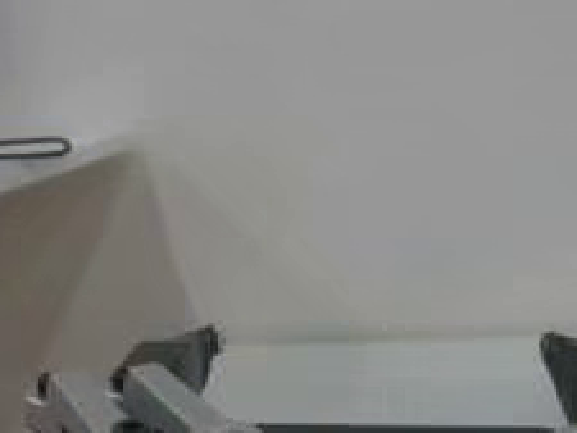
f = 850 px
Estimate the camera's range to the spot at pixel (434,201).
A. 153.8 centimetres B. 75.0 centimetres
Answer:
B
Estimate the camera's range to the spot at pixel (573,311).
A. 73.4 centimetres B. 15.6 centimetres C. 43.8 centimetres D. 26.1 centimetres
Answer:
A
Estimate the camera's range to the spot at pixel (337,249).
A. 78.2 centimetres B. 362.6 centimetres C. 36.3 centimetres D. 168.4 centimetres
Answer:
A
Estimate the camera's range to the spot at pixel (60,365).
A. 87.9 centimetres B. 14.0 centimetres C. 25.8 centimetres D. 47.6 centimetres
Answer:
A
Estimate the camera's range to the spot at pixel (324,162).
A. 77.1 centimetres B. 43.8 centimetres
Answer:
A
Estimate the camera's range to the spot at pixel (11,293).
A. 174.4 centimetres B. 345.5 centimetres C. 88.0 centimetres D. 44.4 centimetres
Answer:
C
